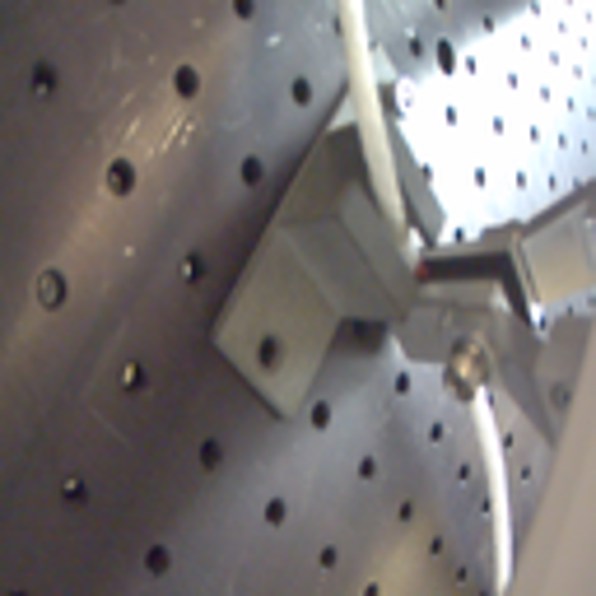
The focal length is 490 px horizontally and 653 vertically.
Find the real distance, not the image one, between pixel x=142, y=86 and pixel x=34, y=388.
2.2 inches

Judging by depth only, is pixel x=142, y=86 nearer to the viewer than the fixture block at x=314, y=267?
Yes

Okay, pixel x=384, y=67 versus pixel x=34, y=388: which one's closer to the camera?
Pixel x=34, y=388

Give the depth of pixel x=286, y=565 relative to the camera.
5.1 inches

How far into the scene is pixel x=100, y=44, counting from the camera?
3.8 inches

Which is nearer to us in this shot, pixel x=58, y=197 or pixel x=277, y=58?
Pixel x=58, y=197

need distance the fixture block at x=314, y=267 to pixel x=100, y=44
2.6 inches

